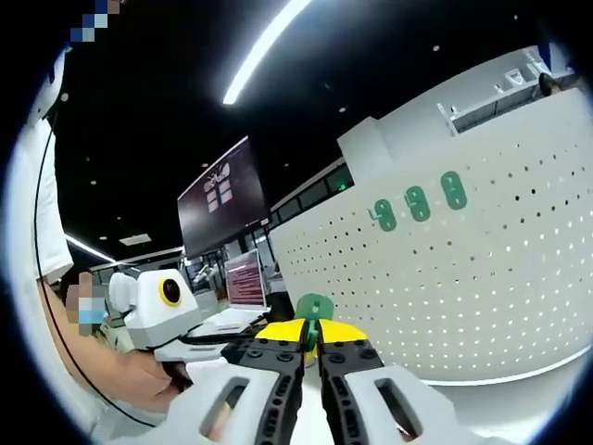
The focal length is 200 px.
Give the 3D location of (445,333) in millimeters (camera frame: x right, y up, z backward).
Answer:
(197, -151, -199)

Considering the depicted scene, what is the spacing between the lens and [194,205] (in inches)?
32.73

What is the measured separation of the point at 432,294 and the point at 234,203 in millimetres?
674

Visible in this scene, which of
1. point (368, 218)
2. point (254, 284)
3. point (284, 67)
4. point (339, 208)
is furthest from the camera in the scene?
point (284, 67)

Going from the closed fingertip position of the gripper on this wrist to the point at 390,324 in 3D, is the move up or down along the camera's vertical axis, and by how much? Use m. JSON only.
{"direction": "down", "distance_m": 0.102}

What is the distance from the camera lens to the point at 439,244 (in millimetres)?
202

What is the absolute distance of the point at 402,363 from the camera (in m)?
0.257

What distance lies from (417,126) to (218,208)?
270.7 cm

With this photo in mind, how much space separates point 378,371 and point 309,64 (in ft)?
7.726

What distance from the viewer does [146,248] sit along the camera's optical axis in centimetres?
427.4

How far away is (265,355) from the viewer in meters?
0.063

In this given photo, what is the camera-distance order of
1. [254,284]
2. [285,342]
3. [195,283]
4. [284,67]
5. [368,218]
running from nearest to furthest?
[285,342] < [368,218] < [254,284] < [284,67] < [195,283]

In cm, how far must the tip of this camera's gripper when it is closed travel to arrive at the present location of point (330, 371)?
7.1

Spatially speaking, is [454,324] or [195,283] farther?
[195,283]

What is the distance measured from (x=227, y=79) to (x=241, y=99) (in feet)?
1.264

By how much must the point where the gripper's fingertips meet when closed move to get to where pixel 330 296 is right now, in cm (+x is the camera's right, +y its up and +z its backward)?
(3.4, -7.9, -24.1)

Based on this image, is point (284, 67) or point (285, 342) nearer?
point (285, 342)

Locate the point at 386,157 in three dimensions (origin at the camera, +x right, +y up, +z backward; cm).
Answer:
(108.8, 97.3, -241.4)

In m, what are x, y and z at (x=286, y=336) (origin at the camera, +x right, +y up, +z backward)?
(-0.010, -0.050, -0.081)

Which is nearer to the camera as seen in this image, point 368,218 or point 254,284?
point 368,218

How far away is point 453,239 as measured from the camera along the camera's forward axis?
0.614 feet

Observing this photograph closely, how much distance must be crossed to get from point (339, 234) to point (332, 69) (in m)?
2.266

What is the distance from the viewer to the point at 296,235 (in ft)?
1.361

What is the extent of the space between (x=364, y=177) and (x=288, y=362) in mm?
2899

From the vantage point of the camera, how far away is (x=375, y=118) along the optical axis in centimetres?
261.9

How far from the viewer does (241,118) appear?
2125 mm

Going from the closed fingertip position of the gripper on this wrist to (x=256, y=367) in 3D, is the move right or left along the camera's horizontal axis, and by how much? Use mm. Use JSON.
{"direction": "left", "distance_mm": 29}
